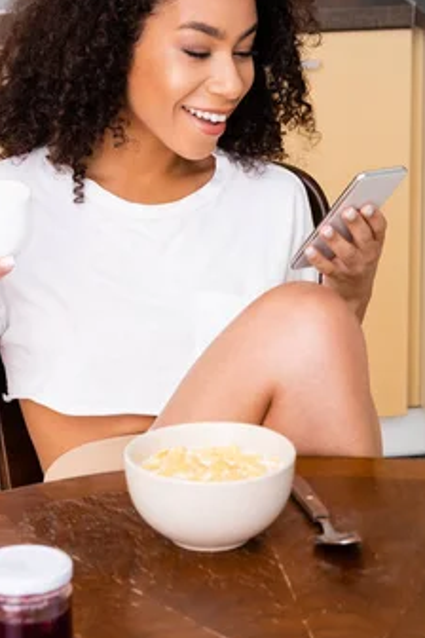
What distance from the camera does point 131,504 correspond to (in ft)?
5.32

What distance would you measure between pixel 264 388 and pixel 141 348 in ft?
1.07

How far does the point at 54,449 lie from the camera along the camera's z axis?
217 centimetres

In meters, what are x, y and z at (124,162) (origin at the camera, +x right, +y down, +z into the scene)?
(-0.10, -0.18, 2.27)

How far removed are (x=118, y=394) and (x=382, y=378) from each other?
158 cm

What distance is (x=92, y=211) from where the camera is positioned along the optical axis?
2233 mm

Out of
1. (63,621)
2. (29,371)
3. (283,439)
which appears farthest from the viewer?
(29,371)

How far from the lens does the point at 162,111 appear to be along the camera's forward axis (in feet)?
7.33

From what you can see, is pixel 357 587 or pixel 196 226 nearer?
pixel 357 587

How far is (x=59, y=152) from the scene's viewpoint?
7.32 feet

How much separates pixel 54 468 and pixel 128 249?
0.96ft

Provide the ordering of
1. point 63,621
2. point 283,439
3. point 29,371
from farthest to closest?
point 29,371, point 283,439, point 63,621

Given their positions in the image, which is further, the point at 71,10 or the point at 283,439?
the point at 71,10

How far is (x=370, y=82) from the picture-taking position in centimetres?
347

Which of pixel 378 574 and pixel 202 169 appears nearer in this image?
pixel 378 574

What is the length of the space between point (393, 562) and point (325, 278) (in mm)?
742

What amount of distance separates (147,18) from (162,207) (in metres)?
0.22

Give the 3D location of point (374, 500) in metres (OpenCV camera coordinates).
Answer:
(0.14, 0.15, 1.62)

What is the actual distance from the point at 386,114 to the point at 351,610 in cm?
218

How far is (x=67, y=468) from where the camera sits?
206 cm

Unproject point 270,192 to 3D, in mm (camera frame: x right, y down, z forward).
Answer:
(69, -151, 2300)

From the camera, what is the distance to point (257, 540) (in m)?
1.54

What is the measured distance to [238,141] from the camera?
2348 mm
